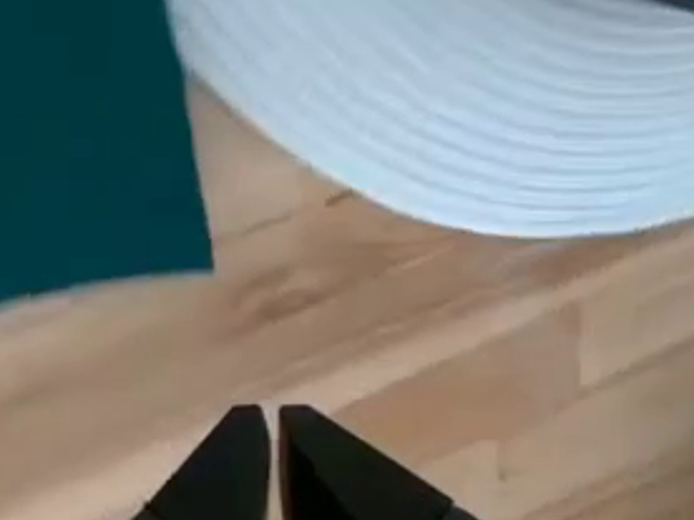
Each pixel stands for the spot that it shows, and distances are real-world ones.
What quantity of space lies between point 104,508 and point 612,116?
0.631 feet

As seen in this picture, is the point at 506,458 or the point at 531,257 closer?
the point at 531,257

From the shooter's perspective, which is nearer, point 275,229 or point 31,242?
point 31,242

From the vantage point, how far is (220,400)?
245mm

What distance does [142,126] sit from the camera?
179 millimetres

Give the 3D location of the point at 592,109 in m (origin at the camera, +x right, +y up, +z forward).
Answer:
(0.066, 0.042, 0.244)

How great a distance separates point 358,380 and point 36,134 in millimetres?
136

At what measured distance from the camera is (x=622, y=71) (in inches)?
9.52

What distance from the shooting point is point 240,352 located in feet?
0.784

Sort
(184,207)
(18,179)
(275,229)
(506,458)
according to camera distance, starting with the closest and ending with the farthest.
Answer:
1. (18,179)
2. (184,207)
3. (275,229)
4. (506,458)

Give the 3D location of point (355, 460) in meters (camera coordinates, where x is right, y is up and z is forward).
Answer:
(0.001, -0.021, 0.086)

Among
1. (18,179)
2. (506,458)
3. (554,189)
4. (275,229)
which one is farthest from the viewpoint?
(506,458)

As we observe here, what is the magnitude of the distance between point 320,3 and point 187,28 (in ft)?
0.104

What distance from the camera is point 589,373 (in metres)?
0.315

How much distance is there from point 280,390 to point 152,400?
4.2 centimetres

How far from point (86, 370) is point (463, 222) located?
11.7 cm

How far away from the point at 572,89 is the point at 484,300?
0.231 feet

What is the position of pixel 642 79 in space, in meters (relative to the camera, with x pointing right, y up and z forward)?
(0.080, 0.050, 0.247)

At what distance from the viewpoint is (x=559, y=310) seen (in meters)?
0.289

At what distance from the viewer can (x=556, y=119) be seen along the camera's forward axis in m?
0.241

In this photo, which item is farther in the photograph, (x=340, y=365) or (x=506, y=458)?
(x=506, y=458)

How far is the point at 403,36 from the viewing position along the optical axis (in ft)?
0.672

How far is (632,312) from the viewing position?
30.6cm
